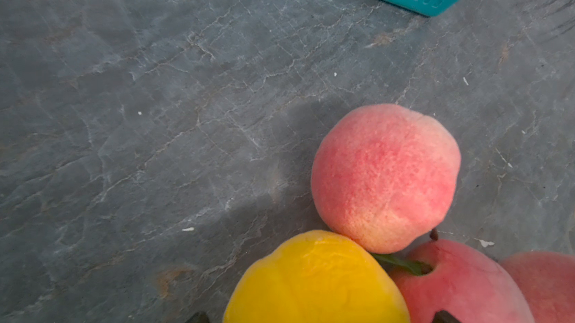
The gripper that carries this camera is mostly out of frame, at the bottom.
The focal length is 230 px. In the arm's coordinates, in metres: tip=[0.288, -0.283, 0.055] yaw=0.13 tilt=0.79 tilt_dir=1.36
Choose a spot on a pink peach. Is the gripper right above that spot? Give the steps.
Pink peach: at (387, 157)
Spot straight below the gripper: (320, 321)
Error right in the picture ≈ 0.023 m
Error up in the picture ≈ 0.063 m
Picture right, in the arm's axes = (cos(yaw), sin(yaw)) = (cos(0.13), sin(0.13)) = (0.992, 0.130)
Picture up, in the arm's axes = (-sin(yaw), cos(yaw)) = (-0.130, 0.992)
Move = error right · picture right + error up · picture up = 0.023 · (0.992, 0.130) + 0.063 · (-0.130, 0.992) = (0.015, 0.065) m
Target = tip + move = (0.288, -0.283) + (0.015, 0.065) = (0.303, -0.218) m
Distance to move = √(0.015² + 0.065²) = 0.067 m
Lined up (within 0.02 m)? 0.067 ≥ 0.02, so no
